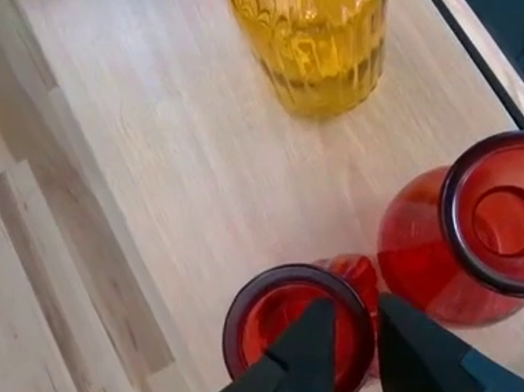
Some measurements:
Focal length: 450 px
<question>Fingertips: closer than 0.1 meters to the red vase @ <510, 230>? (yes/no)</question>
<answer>Yes</answer>
